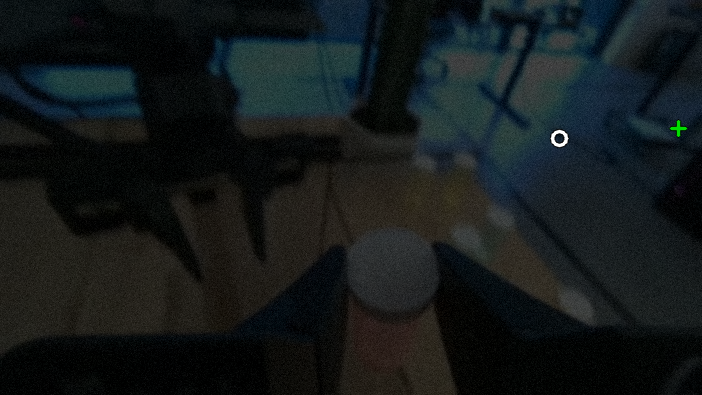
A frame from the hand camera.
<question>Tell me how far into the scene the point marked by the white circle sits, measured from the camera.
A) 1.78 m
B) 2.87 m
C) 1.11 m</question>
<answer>B</answer>
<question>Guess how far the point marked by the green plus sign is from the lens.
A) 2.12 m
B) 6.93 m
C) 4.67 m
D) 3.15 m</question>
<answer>D</answer>
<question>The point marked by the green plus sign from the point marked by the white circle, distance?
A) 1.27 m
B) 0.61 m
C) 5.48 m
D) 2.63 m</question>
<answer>A</answer>
